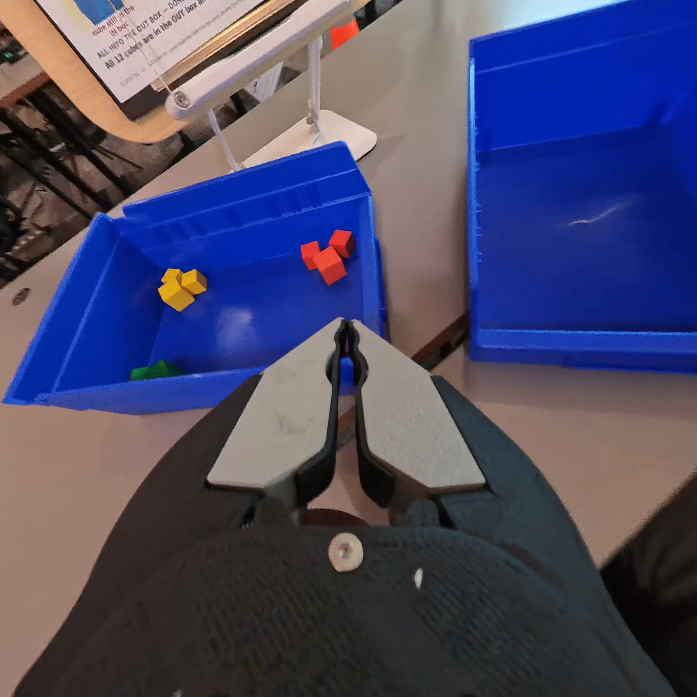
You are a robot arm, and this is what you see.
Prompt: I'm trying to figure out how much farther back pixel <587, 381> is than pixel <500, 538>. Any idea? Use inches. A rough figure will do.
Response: Estimated 7 inches.

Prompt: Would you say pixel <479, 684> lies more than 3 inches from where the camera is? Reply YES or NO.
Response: NO

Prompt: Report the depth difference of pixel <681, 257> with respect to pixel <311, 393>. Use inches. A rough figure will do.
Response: Pixel <681, 257> sits 6 inches further back.

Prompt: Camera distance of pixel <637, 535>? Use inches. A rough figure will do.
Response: That's 13 inches.

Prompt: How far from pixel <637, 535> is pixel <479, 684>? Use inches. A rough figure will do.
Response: About 18 inches apart.

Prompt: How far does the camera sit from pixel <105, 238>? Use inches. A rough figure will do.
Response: 12 inches or so.

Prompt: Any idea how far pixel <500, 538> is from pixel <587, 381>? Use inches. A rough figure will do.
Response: That's roughly 9 inches.

